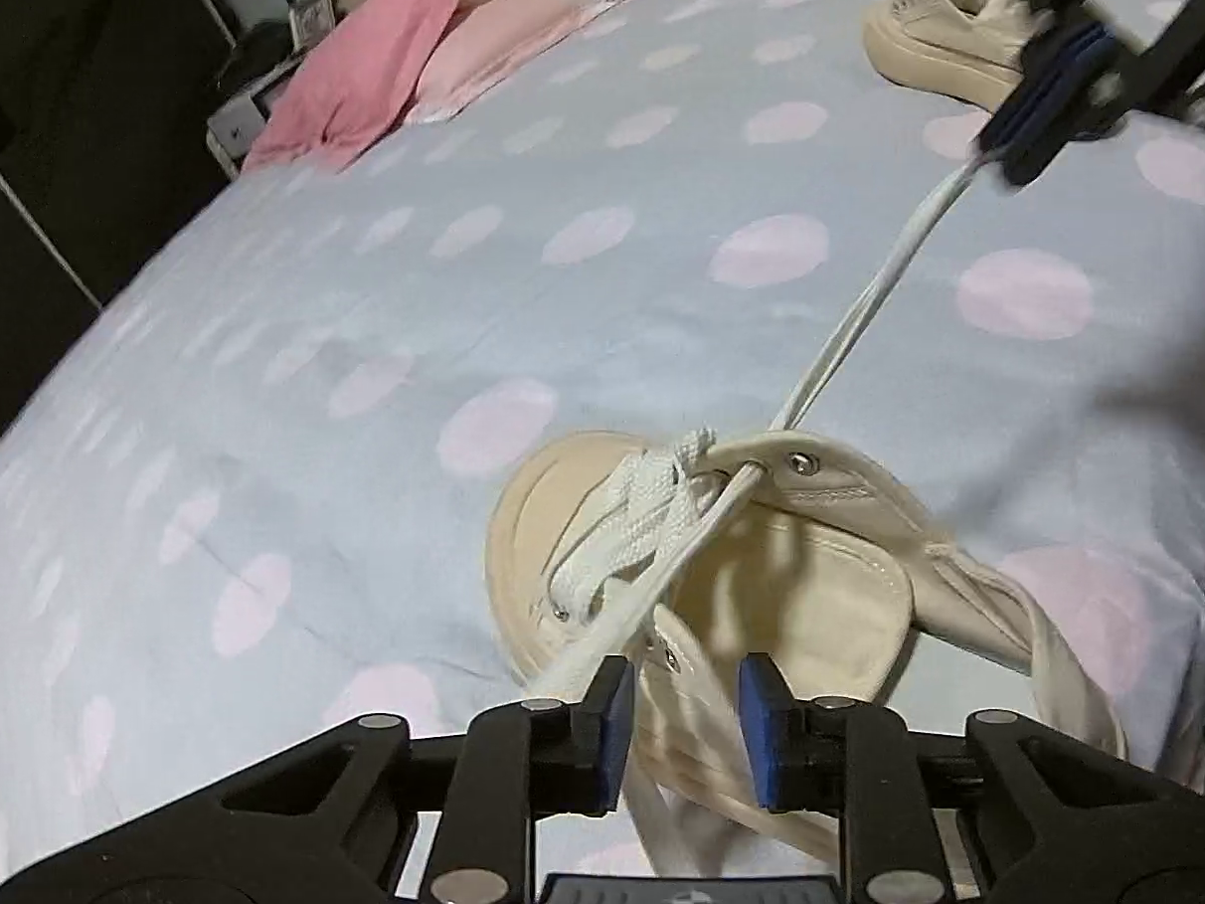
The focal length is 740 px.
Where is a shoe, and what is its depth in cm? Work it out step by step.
Pixel: (821, 575)
Edge pixels: (683, 795), (911, 493)
Size in pixels = √((911 − 683)² + (795 − 493)²) = 378 px
Real size ≈ 10.8 cm
Distance = focal length × real size / size in pixels = 740 × 10.8 / 378 = 21.1 cm
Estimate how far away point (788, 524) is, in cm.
22.5
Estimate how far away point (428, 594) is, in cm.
34.0
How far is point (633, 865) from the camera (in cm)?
23.1
